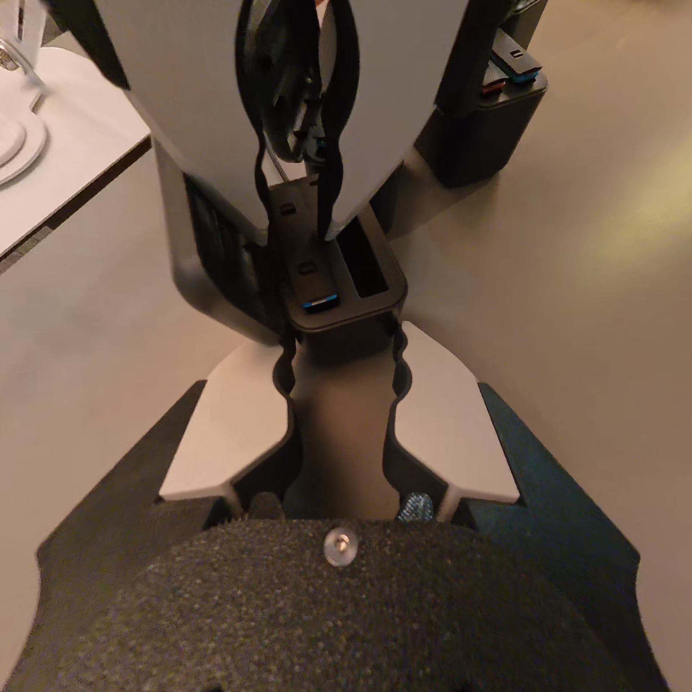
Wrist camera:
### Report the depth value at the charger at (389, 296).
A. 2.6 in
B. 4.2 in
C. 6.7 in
B. 4.2 in

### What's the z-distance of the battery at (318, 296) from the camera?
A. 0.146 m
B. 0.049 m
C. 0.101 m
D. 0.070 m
C. 0.101 m

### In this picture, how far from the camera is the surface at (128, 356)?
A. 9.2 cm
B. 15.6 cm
B. 15.6 cm

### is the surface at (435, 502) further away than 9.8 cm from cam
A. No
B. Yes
A. No

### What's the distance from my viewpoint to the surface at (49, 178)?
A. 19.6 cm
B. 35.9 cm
A. 19.6 cm

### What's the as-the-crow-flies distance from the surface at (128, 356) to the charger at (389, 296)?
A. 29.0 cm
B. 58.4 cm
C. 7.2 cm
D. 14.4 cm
D. 14.4 cm

